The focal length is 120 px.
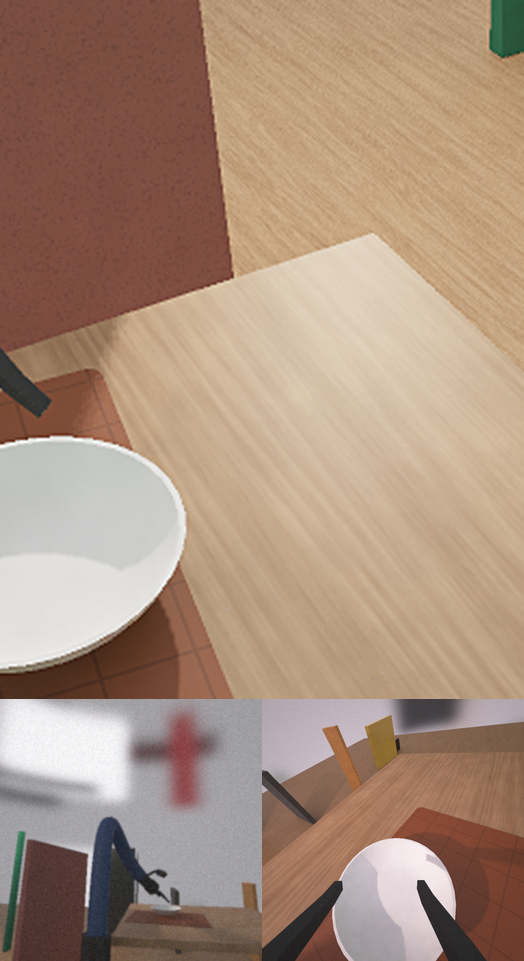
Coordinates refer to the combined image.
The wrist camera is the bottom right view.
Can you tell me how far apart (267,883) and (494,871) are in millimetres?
398

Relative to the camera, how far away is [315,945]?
15.2cm

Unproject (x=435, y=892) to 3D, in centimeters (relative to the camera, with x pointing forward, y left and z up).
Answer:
(15.2, -5.5, -8.1)

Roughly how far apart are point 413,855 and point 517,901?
0.438ft

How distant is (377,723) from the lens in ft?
7.052

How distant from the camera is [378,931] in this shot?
14.2 centimetres

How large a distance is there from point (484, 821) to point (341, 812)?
344 mm

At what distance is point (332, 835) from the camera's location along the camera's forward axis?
0.283 m

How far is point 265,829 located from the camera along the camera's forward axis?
189.4 cm

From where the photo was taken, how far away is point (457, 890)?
0.521 feet

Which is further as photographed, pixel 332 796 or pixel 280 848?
pixel 332 796

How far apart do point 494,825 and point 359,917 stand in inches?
10.44

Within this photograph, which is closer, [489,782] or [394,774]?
[489,782]

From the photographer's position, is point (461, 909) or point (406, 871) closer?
point (461, 909)

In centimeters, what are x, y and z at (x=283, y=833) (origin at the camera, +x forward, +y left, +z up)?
(171.6, 159.7, -5.1)

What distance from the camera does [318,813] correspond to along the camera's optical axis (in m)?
1.870

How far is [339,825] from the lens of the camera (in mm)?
301
